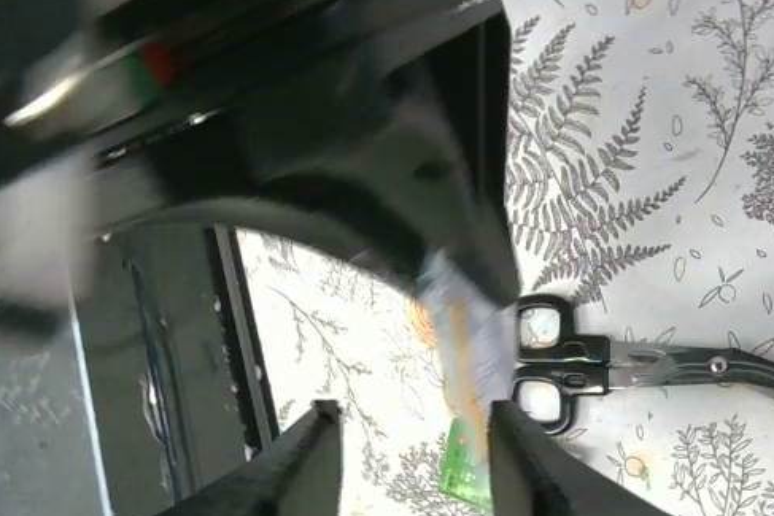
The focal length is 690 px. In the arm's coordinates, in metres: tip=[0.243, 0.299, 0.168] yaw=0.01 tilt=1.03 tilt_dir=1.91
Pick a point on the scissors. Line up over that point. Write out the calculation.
Scissors: pixel (592, 365)
Where the gripper would land: (602, 397)
Error right in the image ≈ -0.004 m
Error up in the image ≈ 0.014 m
Image right, in the arm's axes = (cos(yaw), sin(yaw)) = (cos(0.01), sin(0.01)) = (1.000, 0.010)
Image up, in the arm's axes = (-sin(yaw), cos(yaw)) = (-0.010, 1.000)
Move = error right · image right + error up · image up = -0.004 · (1.000, 0.010) + 0.014 · (-0.010, 1.000) = (-0.004, 0.014) m
New position = tip + move = (0.243, 0.299) + (-0.004, 0.014) = (0.239, 0.313) m
Length of the move = √((-0.004)² + 0.014²) = 0.015 m
Lined up before moving (within 0.02 m)? 0.015 < 0.02, so yes
